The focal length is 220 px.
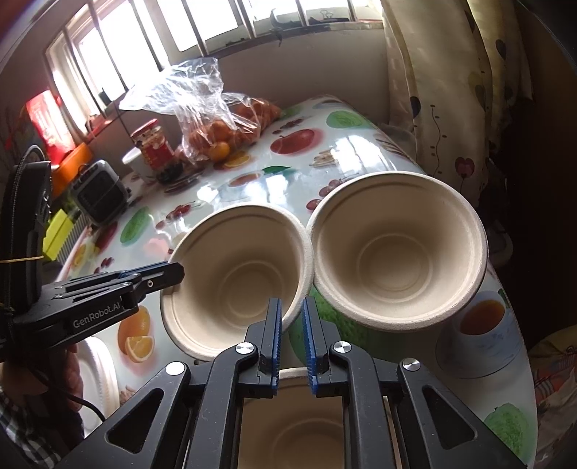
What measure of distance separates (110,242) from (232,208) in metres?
0.342

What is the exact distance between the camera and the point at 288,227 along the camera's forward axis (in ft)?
0.553

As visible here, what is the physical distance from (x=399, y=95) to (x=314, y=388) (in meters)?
0.664

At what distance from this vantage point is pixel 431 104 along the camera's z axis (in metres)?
0.300

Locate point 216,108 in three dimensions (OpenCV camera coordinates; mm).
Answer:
(-140, -249, 376)

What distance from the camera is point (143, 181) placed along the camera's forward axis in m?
0.455

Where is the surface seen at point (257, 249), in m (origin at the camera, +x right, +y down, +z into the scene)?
(-0.027, 0.013, 0.195)

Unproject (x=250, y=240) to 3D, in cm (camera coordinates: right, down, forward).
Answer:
(-3.3, 0.5, 19.4)

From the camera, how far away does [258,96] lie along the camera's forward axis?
20.61 inches

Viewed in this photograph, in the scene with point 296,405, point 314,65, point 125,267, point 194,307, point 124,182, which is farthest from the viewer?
point 124,182

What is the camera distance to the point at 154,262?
0.863 ft

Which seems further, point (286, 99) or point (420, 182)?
point (286, 99)

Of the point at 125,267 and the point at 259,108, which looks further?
the point at 259,108

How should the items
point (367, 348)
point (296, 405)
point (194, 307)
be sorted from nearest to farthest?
point (296, 405), point (367, 348), point (194, 307)

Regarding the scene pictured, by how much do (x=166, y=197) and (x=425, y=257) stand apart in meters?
0.411

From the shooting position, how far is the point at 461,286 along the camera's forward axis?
3.93 inches

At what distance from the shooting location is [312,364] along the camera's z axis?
0.072 m

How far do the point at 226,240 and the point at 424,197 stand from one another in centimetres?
17.4

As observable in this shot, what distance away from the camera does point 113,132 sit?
0.537 m

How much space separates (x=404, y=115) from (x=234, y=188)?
516 mm

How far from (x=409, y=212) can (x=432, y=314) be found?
100 millimetres

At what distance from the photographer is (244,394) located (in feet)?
0.207

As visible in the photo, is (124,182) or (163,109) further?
(124,182)
